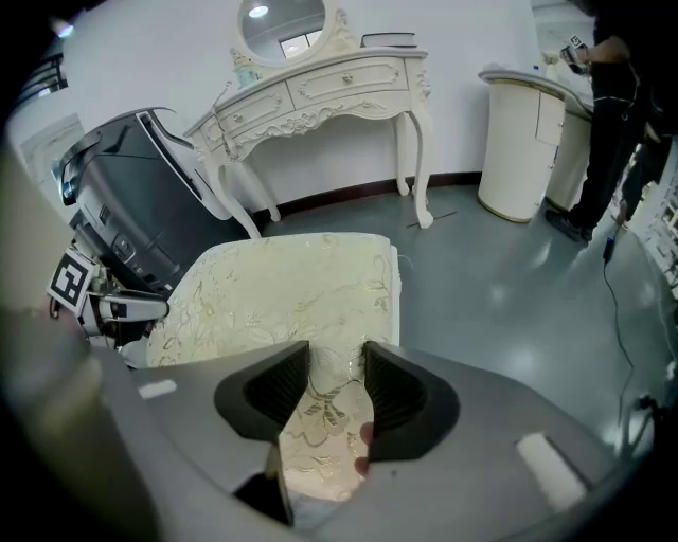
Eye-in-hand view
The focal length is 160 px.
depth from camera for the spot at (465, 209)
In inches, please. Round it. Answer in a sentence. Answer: Looking through the camera, the spot at (465, 209) is about 31 in away.
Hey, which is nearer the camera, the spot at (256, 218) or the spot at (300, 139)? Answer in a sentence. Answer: In the depth comparison of the spot at (256, 218) and the spot at (300, 139), the closer one is the spot at (300, 139).
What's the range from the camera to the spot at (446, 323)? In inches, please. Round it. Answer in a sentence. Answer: The scene depth at the spot at (446, 323) is 18 in.
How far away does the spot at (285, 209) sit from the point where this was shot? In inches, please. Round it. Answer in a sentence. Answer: The spot at (285, 209) sits 46 in from the camera.
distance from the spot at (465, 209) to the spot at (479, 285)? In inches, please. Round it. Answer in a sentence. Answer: Measured point to point, the spot at (465, 209) and the spot at (479, 285) are 22 in apart.
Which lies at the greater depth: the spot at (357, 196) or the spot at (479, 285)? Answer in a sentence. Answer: Between the spot at (357, 196) and the spot at (479, 285), the one lying at greater depth is the spot at (357, 196).
